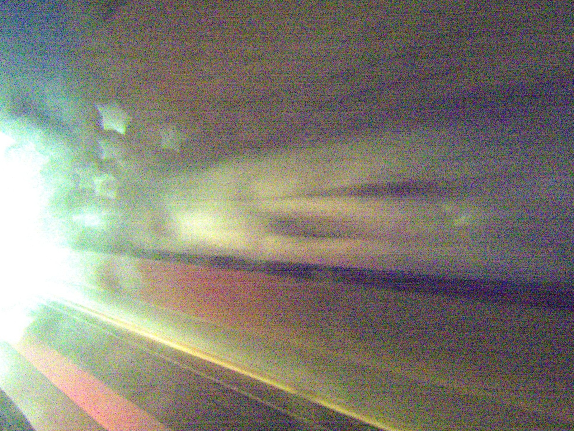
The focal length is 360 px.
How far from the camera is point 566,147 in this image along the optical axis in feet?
8.23

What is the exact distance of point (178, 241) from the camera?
212 inches

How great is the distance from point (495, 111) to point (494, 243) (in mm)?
976

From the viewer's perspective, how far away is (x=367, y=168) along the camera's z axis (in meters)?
3.44

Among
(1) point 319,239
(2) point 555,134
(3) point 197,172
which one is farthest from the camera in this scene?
(3) point 197,172

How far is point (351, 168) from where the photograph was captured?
354cm

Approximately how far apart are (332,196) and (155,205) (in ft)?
153

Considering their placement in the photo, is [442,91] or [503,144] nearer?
[503,144]

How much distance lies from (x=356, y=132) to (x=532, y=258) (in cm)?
176

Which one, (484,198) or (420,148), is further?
(420,148)

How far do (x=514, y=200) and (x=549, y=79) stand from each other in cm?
83

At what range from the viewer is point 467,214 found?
2.88m

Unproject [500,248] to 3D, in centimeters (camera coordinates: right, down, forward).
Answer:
(165, 24, 282)

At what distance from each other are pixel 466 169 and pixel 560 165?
1.93 ft

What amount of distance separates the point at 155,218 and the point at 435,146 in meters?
47.6

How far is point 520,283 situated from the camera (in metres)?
2.73

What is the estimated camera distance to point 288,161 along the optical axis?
13.2 ft

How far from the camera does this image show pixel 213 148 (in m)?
4.81

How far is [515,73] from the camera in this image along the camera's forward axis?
8.70 ft

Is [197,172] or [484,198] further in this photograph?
[197,172]

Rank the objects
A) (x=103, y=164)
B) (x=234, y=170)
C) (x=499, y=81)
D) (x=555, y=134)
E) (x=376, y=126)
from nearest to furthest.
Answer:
(x=555, y=134) < (x=499, y=81) < (x=376, y=126) < (x=234, y=170) < (x=103, y=164)

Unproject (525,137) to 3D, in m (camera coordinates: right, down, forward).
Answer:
(1.73, -0.55, 2.64)

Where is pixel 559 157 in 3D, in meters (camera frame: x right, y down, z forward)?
(1.88, -0.39, 2.53)
